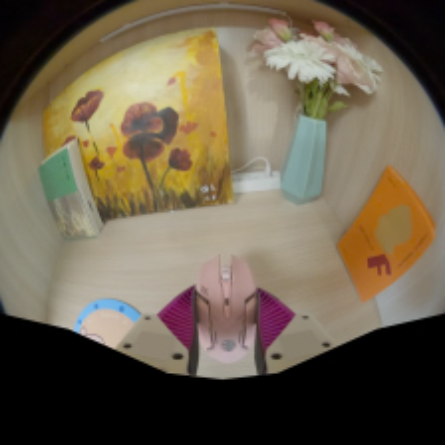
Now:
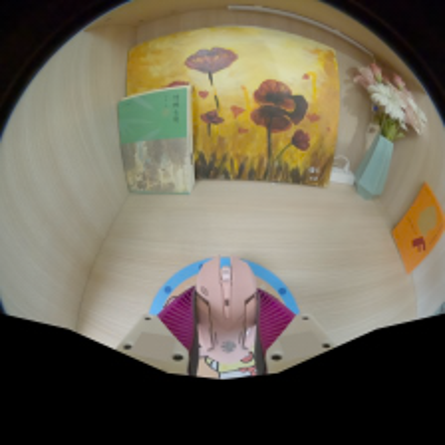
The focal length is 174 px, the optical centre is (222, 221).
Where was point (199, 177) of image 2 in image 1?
[105, 219]
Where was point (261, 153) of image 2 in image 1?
[143, 187]
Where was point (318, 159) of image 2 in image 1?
[209, 175]
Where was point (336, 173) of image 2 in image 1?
[254, 181]
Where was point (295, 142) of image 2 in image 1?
[173, 164]
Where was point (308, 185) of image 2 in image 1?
[208, 206]
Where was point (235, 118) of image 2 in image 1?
[112, 158]
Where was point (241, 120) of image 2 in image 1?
[117, 158]
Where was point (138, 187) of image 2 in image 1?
[66, 235]
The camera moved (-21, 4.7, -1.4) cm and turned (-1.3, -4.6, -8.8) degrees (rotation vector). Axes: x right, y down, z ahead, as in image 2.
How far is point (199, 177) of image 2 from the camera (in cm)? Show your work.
Same point in image 1: (105, 219)
Lens distortion: too large to triangulate
Estimated depth ≈ 40.8 cm
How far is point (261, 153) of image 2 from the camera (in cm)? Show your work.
Same point in image 1: (143, 187)
Lens distortion: too large to triangulate
Estimated depth ≈ 35.8 cm
